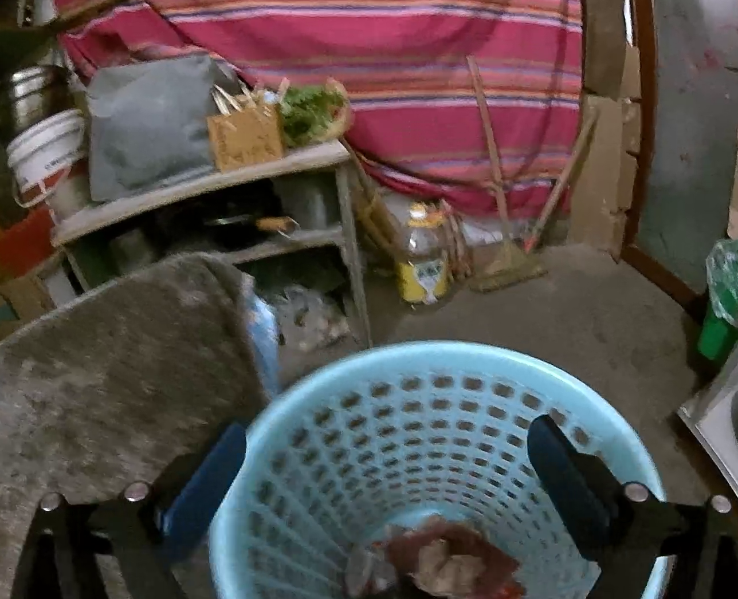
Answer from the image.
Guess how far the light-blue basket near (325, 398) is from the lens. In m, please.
Close to 0.238 meters.
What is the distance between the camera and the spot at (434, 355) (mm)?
The spot at (434, 355) sits about 251 millimeters away.
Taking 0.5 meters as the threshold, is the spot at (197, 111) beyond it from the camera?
yes
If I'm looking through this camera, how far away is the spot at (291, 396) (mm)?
About 223 millimeters from the camera.
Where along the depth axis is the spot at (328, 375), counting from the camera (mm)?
The camera is 237 millimeters from the spot at (328, 375).
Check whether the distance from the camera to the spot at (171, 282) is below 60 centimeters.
yes
